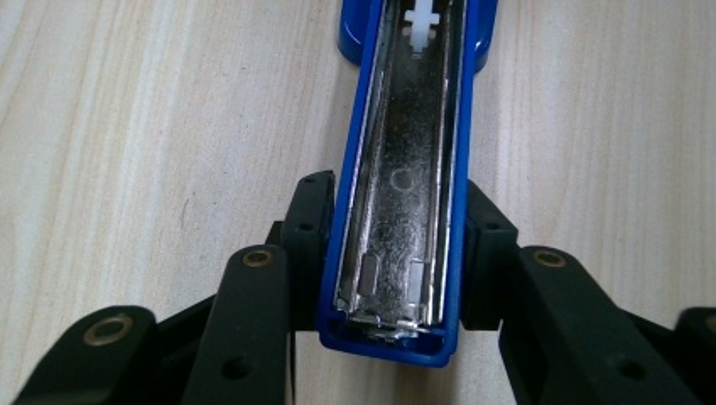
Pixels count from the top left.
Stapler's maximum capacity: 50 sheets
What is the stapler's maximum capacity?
50 sheets
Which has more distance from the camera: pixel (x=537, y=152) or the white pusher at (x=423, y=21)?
Pixel (x=537, y=152) is further.
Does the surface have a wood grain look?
Yes, it does.
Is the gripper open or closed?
The gripper is closed around a blue object.
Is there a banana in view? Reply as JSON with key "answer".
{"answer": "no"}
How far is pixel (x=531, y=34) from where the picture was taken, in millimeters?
The camera is 126 millimetres from pixel (x=531, y=34).
